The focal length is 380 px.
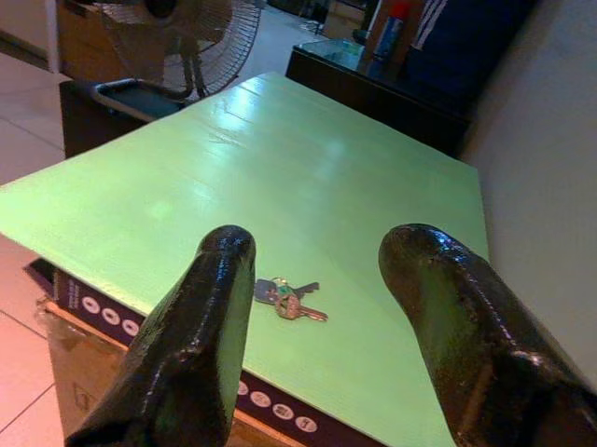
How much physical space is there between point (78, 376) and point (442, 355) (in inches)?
14.12

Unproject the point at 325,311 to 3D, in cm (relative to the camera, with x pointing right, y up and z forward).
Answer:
(2.2, -7.8, 31.7)

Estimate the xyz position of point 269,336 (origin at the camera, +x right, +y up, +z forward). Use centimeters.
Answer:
(-2.2, -8.8, 28.1)

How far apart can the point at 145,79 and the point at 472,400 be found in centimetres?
111.2

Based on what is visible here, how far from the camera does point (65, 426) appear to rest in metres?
0.414

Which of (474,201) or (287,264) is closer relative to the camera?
(287,264)

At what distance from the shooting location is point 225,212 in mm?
378

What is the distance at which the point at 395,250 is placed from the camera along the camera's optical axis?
99 millimetres

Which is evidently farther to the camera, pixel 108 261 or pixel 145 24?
pixel 145 24

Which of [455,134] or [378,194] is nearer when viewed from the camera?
[378,194]

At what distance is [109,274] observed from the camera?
0.280m

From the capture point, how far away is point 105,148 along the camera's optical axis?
0.397 metres

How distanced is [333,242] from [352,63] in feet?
2.721

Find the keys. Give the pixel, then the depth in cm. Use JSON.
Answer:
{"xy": [286, 297], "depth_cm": 31.4}

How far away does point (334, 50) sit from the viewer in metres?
1.136

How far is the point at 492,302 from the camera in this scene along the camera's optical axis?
0.218ft

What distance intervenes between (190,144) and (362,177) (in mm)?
234

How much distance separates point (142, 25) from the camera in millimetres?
863
